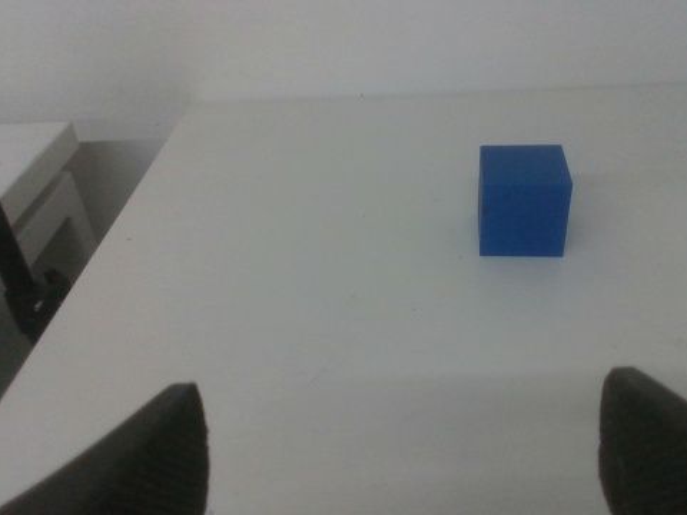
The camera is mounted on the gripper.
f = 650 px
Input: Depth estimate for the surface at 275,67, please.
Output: 59.2 cm
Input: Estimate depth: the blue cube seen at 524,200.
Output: 35.0 cm
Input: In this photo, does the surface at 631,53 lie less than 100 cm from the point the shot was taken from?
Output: yes
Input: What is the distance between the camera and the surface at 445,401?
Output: 28.8 cm
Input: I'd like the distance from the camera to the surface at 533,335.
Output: 31.9 cm
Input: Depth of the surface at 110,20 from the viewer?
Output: 58.0 cm
